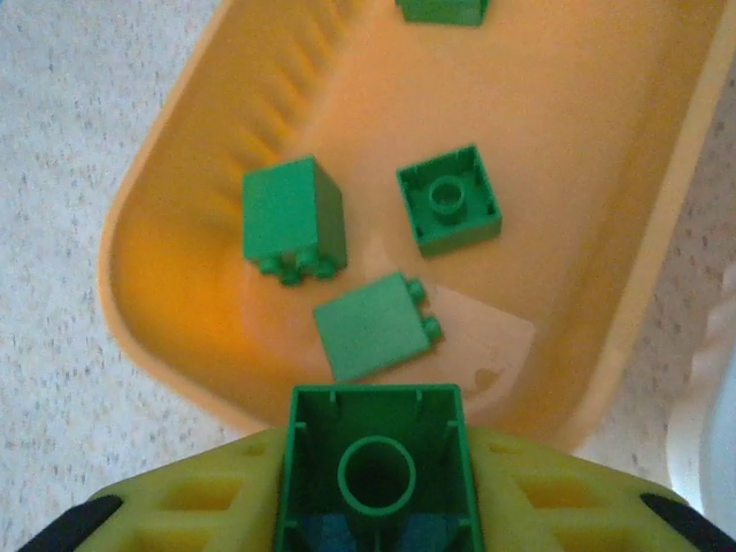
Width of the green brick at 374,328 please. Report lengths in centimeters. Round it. 4
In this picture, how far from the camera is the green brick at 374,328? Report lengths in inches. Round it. 7
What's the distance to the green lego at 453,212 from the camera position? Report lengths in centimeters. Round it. 17
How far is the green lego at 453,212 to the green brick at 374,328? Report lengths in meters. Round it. 0.05
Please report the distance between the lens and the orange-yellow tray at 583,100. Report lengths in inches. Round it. 7
